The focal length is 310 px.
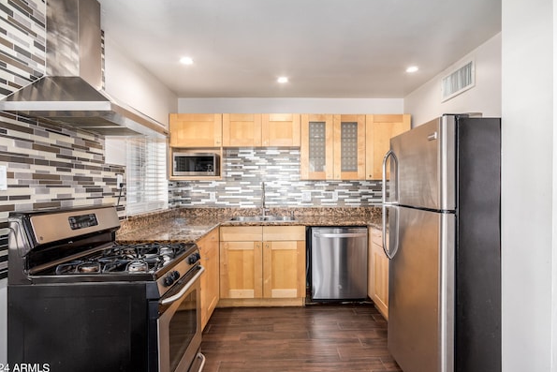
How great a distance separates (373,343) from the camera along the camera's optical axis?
253cm

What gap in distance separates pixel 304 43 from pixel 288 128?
1323mm

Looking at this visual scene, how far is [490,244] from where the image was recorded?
1578mm

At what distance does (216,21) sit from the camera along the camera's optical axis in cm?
209

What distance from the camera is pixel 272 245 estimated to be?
3.28 m

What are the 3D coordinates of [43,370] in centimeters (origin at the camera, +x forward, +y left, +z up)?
(138, 103, -81)

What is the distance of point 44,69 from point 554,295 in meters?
2.60

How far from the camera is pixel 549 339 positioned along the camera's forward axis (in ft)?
4.00

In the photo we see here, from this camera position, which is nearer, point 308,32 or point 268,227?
point 308,32

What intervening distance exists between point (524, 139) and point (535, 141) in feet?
0.23

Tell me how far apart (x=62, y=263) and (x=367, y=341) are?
2.25 m

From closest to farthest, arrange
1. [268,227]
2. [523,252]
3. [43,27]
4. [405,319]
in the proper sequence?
[523,252] < [43,27] < [405,319] < [268,227]

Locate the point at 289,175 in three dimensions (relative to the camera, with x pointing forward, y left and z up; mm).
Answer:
(3910, -144, 131)

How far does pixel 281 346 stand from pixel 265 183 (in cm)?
195

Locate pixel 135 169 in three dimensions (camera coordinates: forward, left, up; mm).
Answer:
(2869, 1312, 155)

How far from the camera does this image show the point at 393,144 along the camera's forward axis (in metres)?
2.20

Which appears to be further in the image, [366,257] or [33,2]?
[366,257]

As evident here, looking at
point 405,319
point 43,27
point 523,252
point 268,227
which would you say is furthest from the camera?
point 268,227

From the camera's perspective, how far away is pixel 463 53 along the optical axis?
2.60 metres

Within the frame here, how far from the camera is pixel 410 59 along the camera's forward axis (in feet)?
8.92

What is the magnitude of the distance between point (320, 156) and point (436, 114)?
1299 millimetres

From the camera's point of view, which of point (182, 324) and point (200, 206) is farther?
point (200, 206)

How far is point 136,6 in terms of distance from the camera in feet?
6.30
